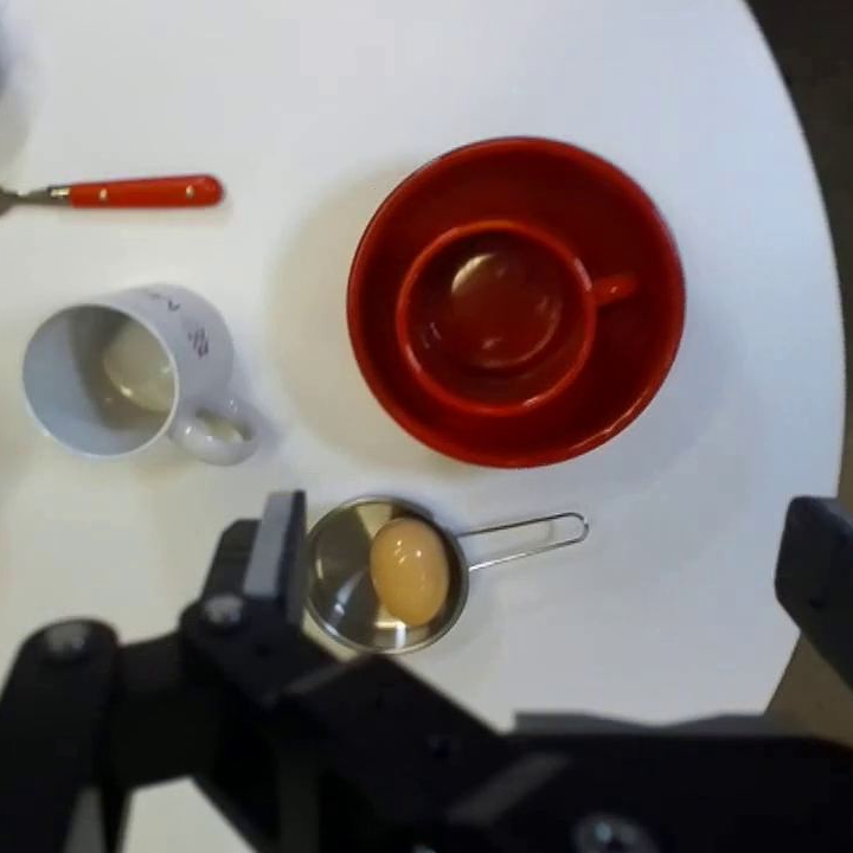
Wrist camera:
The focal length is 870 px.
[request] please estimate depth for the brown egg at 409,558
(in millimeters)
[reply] ~479 mm
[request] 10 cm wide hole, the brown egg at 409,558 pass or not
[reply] yes
